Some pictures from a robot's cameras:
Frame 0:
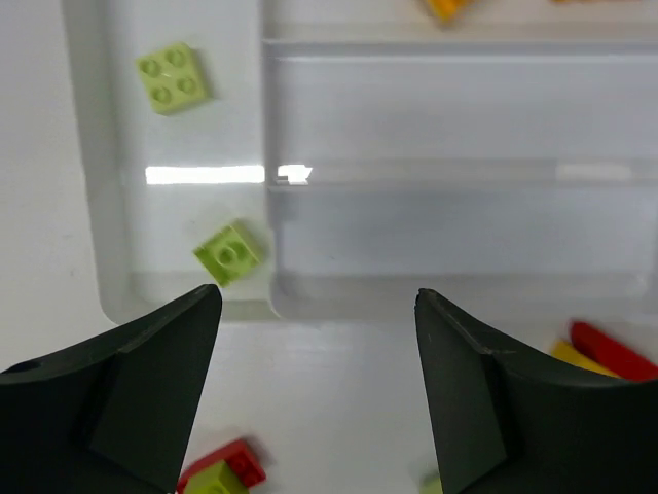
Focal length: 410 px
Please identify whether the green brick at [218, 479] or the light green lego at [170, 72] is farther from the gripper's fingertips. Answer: the green brick
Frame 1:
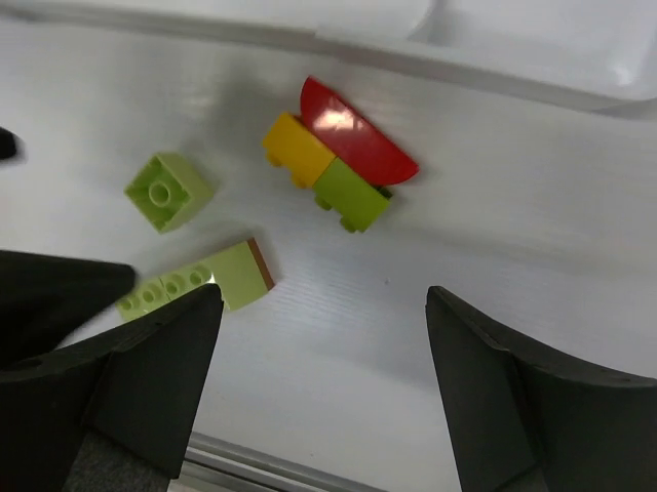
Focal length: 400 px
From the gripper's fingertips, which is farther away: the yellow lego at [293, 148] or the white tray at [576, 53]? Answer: the white tray
